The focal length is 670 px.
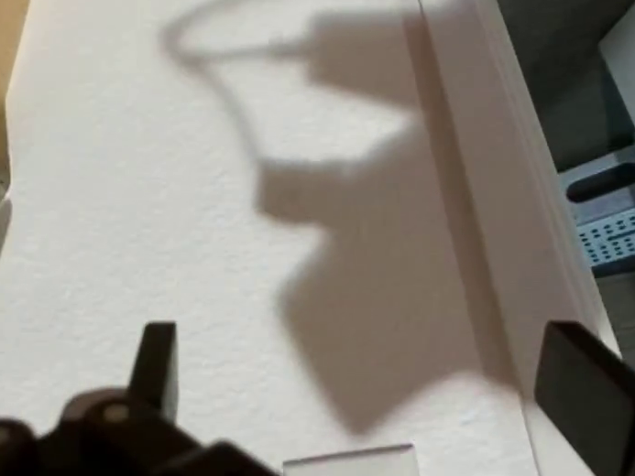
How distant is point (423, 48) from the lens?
0.476 m

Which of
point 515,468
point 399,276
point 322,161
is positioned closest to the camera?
point 515,468

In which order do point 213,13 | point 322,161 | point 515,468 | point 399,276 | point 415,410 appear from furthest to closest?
point 213,13 → point 322,161 → point 399,276 → point 415,410 → point 515,468

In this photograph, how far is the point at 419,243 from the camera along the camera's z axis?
397mm

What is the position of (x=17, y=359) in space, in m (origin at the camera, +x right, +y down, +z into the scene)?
(-0.207, 0.084, 0.439)

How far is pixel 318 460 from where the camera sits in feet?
1.120

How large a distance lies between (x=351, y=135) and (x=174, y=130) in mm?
143

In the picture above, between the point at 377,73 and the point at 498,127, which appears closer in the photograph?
the point at 498,127

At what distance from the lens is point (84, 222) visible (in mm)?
487

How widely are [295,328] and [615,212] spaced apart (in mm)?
1309

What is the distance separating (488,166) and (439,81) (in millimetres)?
82

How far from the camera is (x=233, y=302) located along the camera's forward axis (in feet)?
1.351

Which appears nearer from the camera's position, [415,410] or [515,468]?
[515,468]

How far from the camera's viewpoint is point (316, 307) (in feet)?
1.287

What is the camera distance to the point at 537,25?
1.429 metres

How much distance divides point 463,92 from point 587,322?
0.555ft

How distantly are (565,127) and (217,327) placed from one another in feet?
4.740

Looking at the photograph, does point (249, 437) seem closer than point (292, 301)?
Yes

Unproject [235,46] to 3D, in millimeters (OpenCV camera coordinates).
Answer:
(-67, -153, 540)

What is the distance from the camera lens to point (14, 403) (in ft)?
1.380

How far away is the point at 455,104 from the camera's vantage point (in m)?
0.438

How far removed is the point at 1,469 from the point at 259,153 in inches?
15.33

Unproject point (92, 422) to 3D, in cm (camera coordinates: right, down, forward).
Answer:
(-3.8, 3.1, 10.8)
